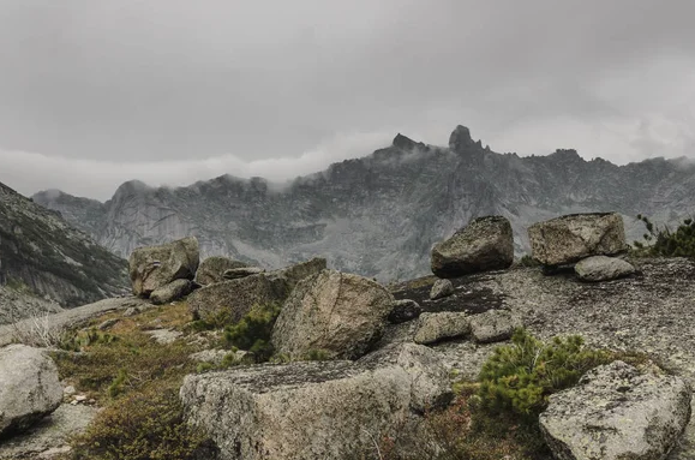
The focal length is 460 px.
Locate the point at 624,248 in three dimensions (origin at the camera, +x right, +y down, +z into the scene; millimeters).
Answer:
(15231, 1001, 25077)

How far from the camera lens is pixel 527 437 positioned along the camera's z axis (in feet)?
32.8

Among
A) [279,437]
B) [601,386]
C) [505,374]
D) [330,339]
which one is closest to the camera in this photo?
[279,437]

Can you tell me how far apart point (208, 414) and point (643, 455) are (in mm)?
8303

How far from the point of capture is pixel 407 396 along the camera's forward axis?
32.7 feet

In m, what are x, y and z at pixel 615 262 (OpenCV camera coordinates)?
(13.05, 1.59, 22.26)

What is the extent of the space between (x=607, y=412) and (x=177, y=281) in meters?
44.0

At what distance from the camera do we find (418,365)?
11973 mm

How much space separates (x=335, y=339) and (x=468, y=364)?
5.07m

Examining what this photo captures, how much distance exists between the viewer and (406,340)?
66.6ft

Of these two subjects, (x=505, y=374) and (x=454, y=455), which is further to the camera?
(x=505, y=374)

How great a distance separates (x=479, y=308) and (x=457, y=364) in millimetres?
6857

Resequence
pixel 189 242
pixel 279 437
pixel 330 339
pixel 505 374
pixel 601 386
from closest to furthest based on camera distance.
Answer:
pixel 279 437, pixel 601 386, pixel 505 374, pixel 330 339, pixel 189 242

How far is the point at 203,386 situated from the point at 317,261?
25.3m

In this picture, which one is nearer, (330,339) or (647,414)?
(647,414)

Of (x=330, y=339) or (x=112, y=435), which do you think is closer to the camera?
(x=112, y=435)

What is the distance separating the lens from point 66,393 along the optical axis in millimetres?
16280

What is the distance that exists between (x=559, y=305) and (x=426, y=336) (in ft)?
22.1

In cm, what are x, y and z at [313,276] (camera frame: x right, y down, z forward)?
(-146, 204, 1987)

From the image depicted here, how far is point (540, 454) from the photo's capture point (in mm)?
9430

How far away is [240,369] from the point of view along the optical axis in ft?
37.8

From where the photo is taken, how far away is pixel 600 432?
820cm

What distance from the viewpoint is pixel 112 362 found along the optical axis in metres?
20.5
